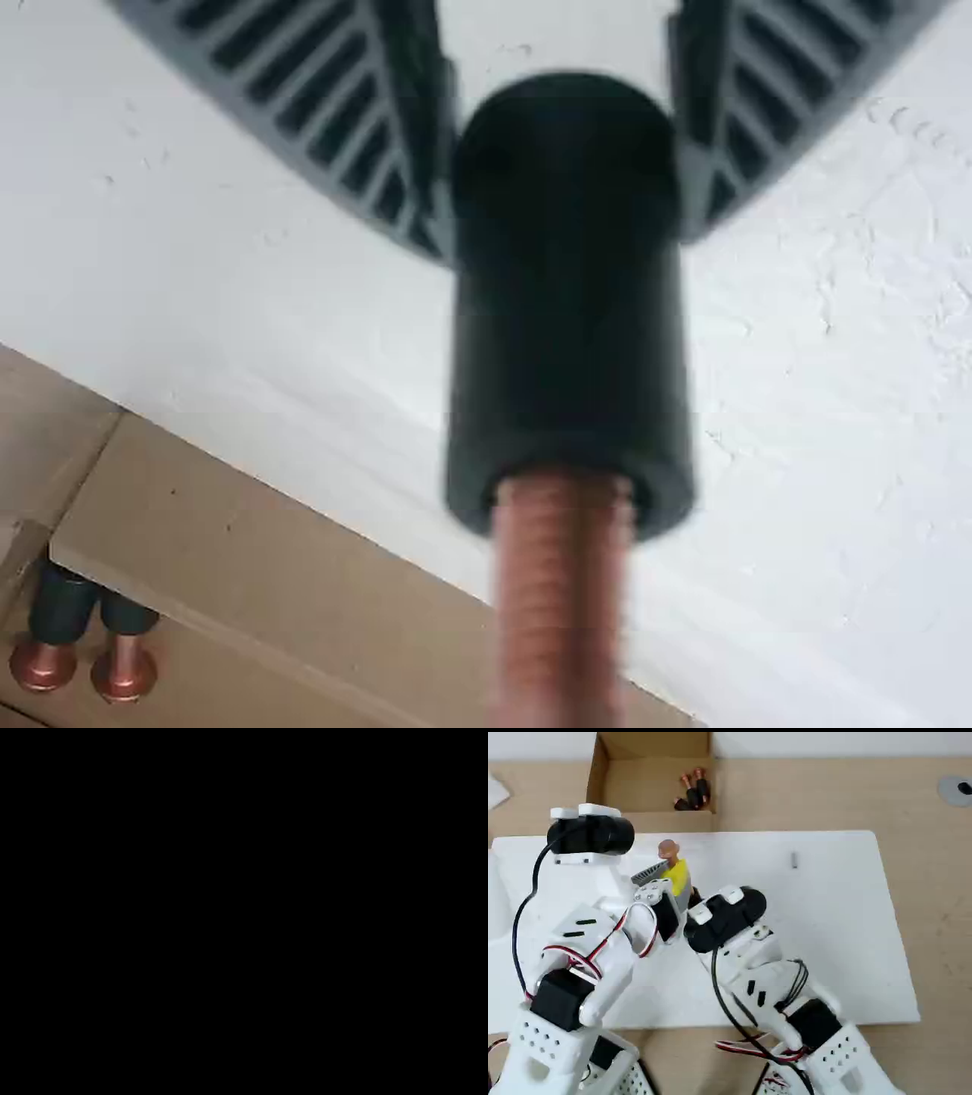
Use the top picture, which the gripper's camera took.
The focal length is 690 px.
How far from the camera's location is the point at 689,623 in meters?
0.260

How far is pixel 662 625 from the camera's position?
26.1 cm
